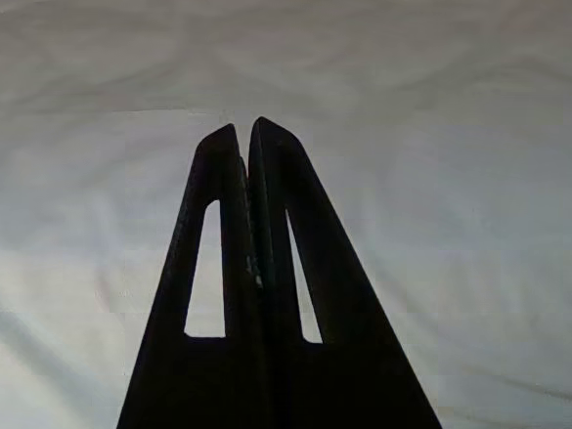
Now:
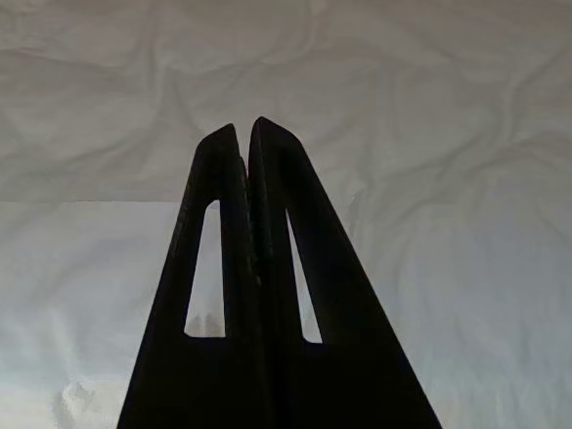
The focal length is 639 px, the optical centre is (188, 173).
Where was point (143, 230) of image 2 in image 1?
[171, 133]
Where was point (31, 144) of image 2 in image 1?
[71, 72]
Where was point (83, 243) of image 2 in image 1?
[120, 145]
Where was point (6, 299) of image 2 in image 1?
[56, 189]
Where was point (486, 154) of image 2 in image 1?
[469, 74]
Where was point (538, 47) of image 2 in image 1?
out of view
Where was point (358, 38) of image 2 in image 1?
out of view
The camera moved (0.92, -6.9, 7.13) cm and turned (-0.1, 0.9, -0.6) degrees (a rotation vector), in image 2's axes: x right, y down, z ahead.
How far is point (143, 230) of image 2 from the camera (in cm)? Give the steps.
Same point in image 1: (171, 133)
Lens distortion: small
Corrected for the turn = (171, 133) rotated by (0.1, -0.9, 0.6) degrees = (161, 132)
Disparity in y = 132 − 230 = -98 px
Pixels from centre = 132 − 173 = -41 px
Depth = (focal length × move down − pixels from centre × move ahead) ÷ disparity = (639 × (-6.9) − (-41) × 7.13) ÷ (-98) = (-4409.1 − (-292.33)) ÷ (-98) = -4116.77 ÷ (-98) = 42.0 cm
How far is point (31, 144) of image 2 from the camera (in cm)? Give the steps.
Same point in image 1: (71, 72)
Lens distortion: small
Corrected for the turn = (71, 72) rotated by (0.1, -0.9, 0.6) degrees = (62, 69)
Disparity in y = 69 − 144 = -75 px
Pixels from centre = 69 − 173 = -104 px
Depth = (focal length × move down − pixels from centre × move ahead) ÷ disparity = (639 × (-6.9) − (-104) × 7.13) ÷ (-75) = (-4409.1 − (-741.52)) ÷ (-75) = -3667.58 ÷ (-75) = 48.9 cm
